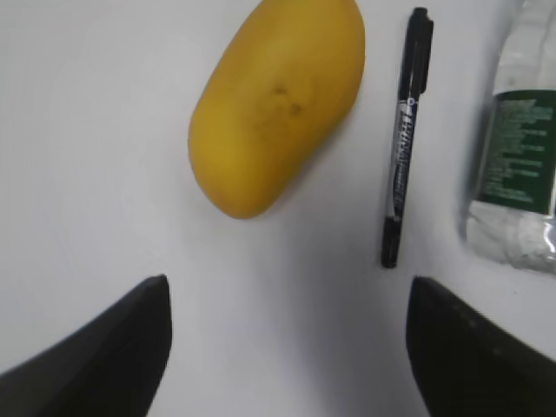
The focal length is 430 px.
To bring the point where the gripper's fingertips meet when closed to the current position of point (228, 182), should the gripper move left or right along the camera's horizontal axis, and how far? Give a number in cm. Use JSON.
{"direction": "left", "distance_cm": 2.5}

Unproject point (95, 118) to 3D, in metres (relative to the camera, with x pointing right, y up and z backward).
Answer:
(-0.102, 0.041, -0.239)

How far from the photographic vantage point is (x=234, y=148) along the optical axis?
187 mm

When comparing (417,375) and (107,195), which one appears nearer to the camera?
(417,375)

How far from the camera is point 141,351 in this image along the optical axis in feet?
0.326

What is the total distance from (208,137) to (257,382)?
0.147 m

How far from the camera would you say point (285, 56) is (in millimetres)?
180

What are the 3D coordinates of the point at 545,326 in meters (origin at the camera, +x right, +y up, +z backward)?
(0.150, -0.075, -0.243)

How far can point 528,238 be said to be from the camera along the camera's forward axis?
0.625 ft

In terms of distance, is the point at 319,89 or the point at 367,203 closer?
the point at 319,89

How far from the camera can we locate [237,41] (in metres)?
0.192

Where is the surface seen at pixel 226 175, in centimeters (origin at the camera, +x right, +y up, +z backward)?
(-2.3, 0.8, -19.1)

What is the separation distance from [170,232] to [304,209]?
0.252 ft

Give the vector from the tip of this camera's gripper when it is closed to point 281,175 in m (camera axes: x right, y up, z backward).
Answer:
(-0.001, 0.040, -0.078)

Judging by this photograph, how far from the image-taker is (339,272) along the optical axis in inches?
9.53

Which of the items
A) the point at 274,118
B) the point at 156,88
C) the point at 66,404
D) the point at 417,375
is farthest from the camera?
the point at 156,88

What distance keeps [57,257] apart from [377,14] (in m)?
0.223

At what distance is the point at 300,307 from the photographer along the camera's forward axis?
24.4 centimetres

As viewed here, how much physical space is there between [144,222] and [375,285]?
13.5 cm

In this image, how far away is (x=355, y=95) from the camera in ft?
0.667

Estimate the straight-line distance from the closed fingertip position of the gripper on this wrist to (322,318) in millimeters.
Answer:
132

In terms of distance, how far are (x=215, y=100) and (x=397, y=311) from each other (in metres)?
0.154

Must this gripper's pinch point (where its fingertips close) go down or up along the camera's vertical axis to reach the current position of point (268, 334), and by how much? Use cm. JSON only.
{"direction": "down", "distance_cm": 4.9}

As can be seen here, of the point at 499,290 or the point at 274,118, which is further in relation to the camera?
the point at 499,290

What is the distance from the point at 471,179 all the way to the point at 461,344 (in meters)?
0.170

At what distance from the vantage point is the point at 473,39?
234 millimetres

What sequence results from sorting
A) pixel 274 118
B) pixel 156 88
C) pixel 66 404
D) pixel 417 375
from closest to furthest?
pixel 66 404, pixel 417 375, pixel 274 118, pixel 156 88
